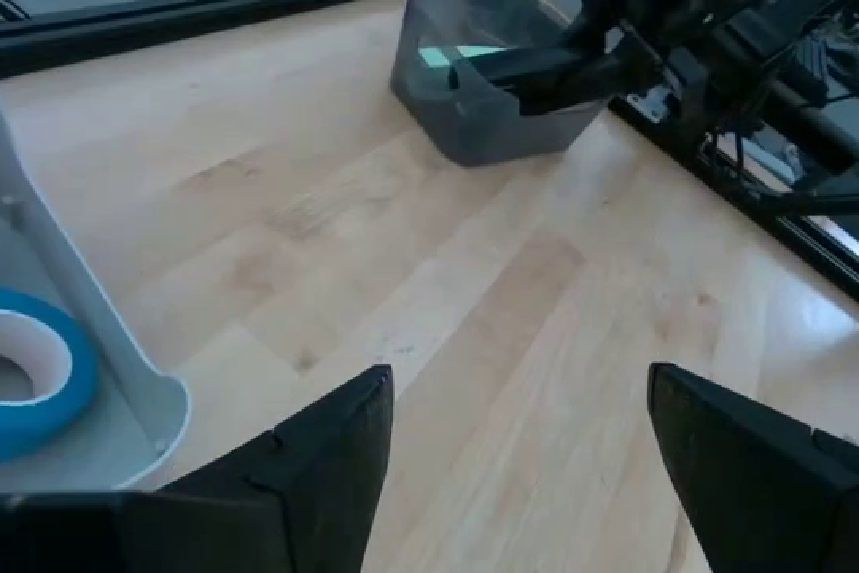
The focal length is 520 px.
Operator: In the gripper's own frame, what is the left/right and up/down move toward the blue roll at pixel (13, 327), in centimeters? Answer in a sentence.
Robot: To line the gripper up with the blue roll at pixel (13, 327) in its own frame, it should move 19.3 cm left and 2.7 cm down.
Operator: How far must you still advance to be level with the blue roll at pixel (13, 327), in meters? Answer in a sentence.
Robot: The axial distance from the jaws to the blue roll at pixel (13, 327) is 0.089 m.
